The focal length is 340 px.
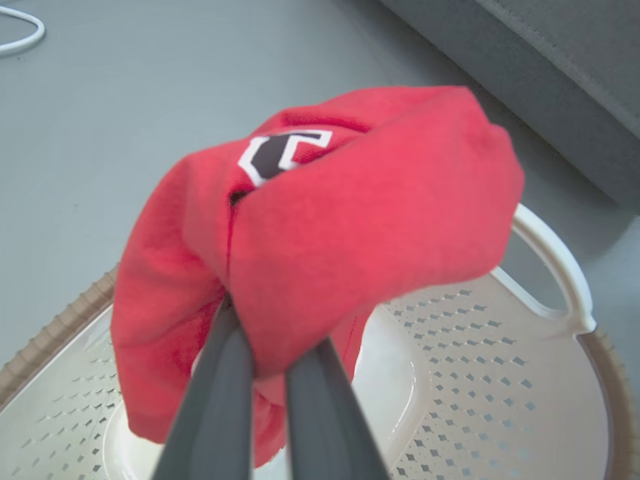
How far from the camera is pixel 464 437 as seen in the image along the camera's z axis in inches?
9.46

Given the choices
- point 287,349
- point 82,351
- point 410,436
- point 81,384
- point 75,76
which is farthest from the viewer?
point 75,76

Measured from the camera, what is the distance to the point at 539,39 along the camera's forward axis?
0.920 feet

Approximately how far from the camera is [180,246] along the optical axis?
0.083 m

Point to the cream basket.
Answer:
(552, 264)

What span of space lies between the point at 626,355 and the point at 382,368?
0.262m

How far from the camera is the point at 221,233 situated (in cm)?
7.0

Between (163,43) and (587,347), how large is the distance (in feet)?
1.514

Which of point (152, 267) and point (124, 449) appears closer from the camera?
point (152, 267)

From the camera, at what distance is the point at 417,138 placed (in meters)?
0.079

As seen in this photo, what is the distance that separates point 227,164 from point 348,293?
40 mm

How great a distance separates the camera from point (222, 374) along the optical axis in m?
0.059

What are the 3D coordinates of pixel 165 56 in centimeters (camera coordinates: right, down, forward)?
(-17.6, -21.2, 35.5)

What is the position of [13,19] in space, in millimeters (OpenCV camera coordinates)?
(-357, -260, 326)

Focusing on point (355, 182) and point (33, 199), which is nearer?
point (355, 182)

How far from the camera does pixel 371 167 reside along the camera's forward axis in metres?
0.071

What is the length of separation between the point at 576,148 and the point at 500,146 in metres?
0.314

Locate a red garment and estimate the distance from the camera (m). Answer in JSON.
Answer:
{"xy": [366, 208], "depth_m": 0.068}

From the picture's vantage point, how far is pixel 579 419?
0.184 m
